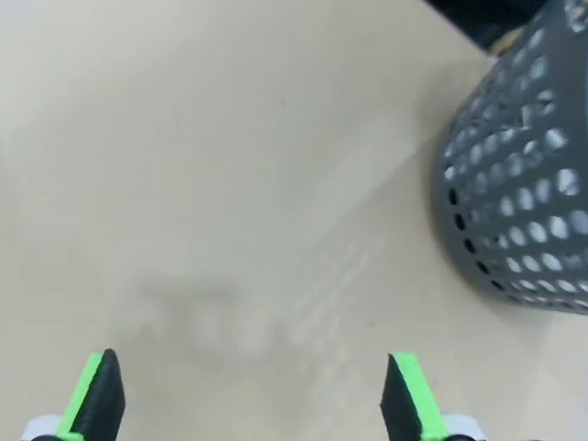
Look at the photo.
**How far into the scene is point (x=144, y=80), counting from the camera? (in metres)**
It's about 0.345 m away.

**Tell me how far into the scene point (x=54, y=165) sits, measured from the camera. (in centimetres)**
It's about 31.5 cm away.

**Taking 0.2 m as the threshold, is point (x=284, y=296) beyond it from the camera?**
yep

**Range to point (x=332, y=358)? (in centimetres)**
About 33.9 cm.

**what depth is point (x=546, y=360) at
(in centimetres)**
Point (x=546, y=360) sits about 38.9 cm away.

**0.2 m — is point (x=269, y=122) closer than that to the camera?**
nope

